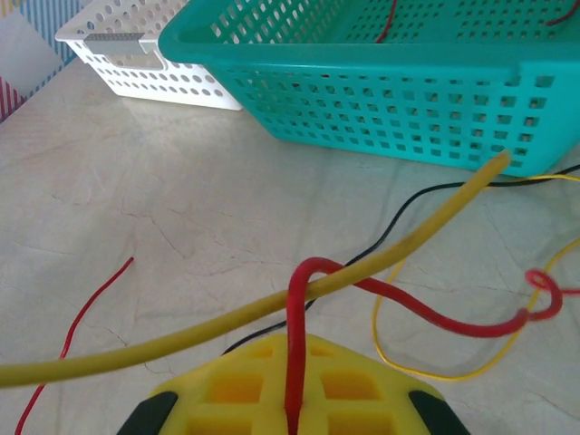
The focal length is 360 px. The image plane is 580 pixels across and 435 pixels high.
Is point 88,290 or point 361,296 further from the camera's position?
point 88,290

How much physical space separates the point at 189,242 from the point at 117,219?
0.275 ft

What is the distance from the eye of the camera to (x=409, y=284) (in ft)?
0.644

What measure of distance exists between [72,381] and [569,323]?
0.924 feet

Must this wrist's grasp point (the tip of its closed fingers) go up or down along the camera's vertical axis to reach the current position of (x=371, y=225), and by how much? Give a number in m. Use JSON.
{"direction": "up", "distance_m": 0.031}

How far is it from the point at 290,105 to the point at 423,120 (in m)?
0.081

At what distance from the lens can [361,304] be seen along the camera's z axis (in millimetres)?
198

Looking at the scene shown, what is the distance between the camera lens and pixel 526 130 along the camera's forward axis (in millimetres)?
164

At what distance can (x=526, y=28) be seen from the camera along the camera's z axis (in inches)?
10.68

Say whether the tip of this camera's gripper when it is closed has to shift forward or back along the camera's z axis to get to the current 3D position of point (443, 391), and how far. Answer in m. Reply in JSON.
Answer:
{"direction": "forward", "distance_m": 0.071}

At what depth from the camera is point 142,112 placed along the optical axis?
1.260ft

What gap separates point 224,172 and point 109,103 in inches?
8.93

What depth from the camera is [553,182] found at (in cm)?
20.2

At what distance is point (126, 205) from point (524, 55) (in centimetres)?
29.1

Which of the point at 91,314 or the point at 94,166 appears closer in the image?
the point at 91,314

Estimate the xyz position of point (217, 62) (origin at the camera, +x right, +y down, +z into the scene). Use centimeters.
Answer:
(-3.6, -8.2, 18.7)

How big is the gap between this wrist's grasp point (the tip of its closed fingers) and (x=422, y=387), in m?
0.037

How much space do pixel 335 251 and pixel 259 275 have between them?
2.00 inches

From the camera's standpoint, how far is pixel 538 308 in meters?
0.170

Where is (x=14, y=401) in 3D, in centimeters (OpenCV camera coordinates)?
(-17.7, 12.0, 23.1)

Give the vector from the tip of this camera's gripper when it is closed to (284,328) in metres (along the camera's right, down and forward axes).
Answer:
(-0.002, 0.028, 0.111)

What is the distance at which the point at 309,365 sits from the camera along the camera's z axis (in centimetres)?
7.2

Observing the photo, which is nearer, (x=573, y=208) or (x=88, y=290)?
(x=573, y=208)

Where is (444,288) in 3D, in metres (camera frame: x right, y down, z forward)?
(0.085, 0.037, 0.189)

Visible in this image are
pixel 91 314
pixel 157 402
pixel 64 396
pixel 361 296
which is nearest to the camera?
pixel 157 402

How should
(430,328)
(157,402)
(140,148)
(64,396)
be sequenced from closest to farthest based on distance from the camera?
1. (157,402)
2. (430,328)
3. (64,396)
4. (140,148)

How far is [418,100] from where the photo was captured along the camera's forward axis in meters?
0.170
